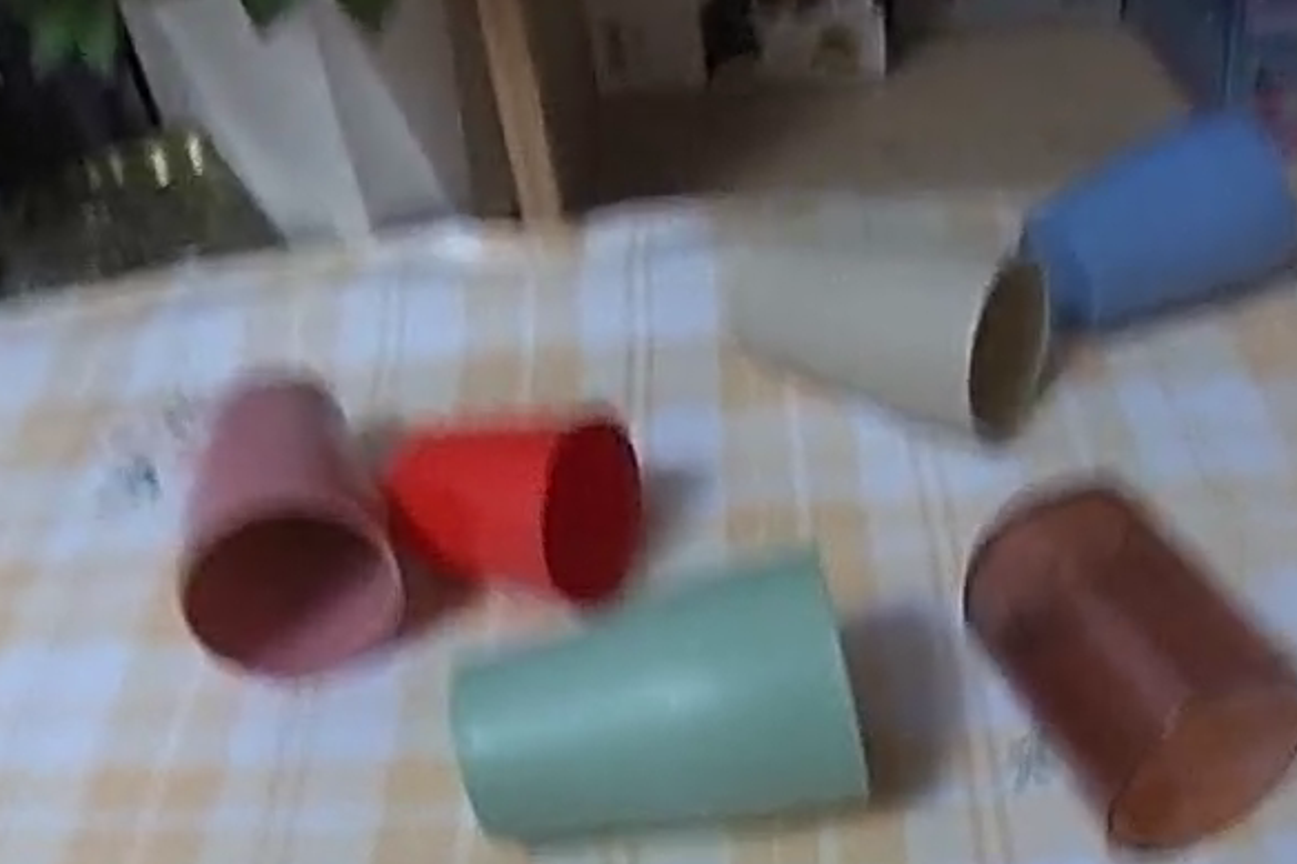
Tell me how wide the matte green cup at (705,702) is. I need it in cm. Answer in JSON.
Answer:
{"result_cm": 6.1}
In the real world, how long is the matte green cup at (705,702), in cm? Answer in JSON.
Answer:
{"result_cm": 10.3}
